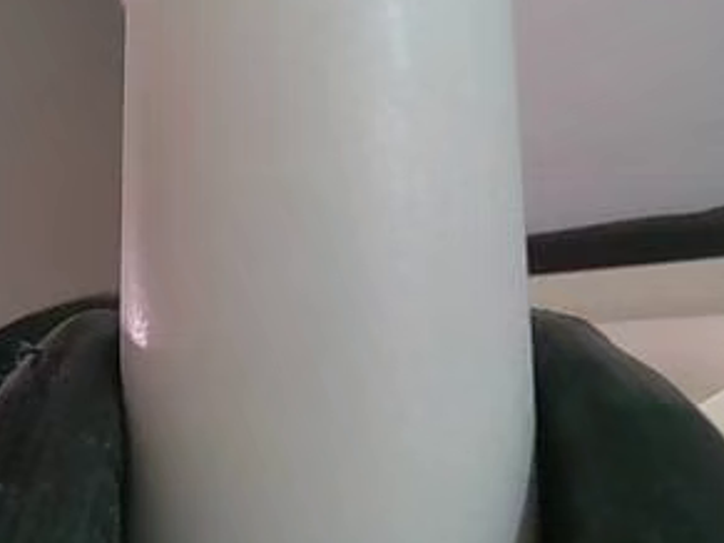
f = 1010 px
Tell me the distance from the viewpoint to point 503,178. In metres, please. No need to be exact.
0.08

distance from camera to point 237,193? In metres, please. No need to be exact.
0.07

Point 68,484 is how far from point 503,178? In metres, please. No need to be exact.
0.04

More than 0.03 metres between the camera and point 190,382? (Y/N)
Y

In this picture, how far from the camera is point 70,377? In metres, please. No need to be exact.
0.08

